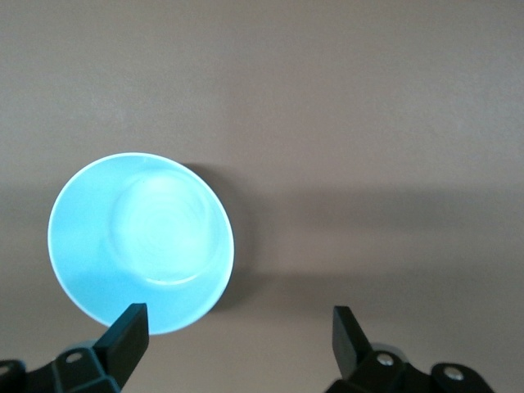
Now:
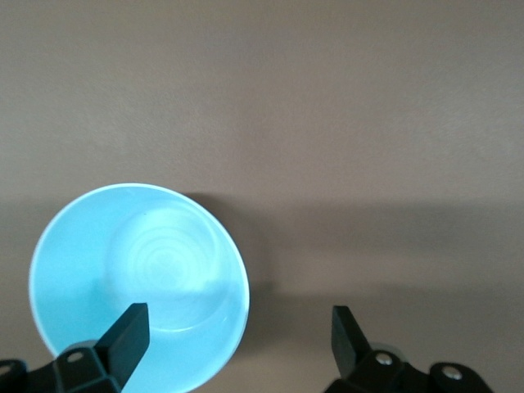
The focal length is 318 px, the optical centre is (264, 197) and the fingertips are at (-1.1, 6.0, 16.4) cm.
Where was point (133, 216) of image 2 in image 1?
[133, 183]
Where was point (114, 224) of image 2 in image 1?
[116, 191]
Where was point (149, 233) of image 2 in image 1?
[147, 199]
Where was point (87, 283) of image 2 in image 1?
[94, 244]
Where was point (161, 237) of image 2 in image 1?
[158, 202]
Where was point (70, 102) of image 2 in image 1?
[73, 81]
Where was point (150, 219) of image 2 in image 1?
[148, 185]
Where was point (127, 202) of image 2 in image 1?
[127, 170]
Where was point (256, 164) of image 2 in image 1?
[241, 139]
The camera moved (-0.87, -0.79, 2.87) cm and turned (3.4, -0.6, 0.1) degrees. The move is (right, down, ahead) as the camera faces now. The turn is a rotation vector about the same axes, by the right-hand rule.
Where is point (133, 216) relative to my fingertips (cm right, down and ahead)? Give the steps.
In image 1: (133, 183)
Lens distortion: small
Without the rotation = (133, 183) rotated by (-3.4, 0.6, -0.1) degrees = (137, 202)
Disparity in y = 202 − 216 = -14 px
Pixels from centre = 202 − 197 = 5 px
Depth = (focal length × move down − pixels from centre × move ahead) / disparity = (318 × (-0.79) − 5 × 2.87) / (-14) = (-251.22 − 14.35) / (-14) = -265.57 / (-14) = 19.0 cm
Right of the camera = (x − centre x) × depth / focal length = (133 − 264) × 19.0 / 318 = -7.8 cm
Down from the camera = (y − centre y) × depth / focal length = (216 − 197) × 19.0 / 318 = 1.1 cm
Offset = (right, down, depth) − fingertips = (-7.8, 1.1, 19.0) − (-1.1, 6.0, 16.4) = (-6.7, -4.9, 2.6) cm
Between the fingers? no
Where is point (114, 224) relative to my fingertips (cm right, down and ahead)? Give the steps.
In image 1: (116, 191)
Lens distortion: small
Without the rotation = (116, 191) rotated by (-3.4, 0.6, -0.1) degrees = (120, 210)
Disparity in y = 210 − 224 = -14 px
Pixels from centre = 210 − 197 = 13 px
Depth = (focal length × move down − pixels from centre × move ahead) / disparity = (318 × (-0.79) − 13 × 2.87) / (-14) = (-251.22 − 37.31) / (-14) = -288.53 / (-14) = 20.6 cm
Right of the camera = (x − centre x) × depth / focal length = (114 − 264) × 20.6 / 318 = -9.7 cm
Down from the camera = (y − centre y) × depth / focal length = (224 − 197) × 20.6 / 318 = 1.7 cm
Offset = (right, down, depth) − fingertips = (-9.7, 1.7, 20.6) − (-1.1, 6.0, 16.4) = (-8.6, -4.3, 4.2) cm
Between the fingers? no
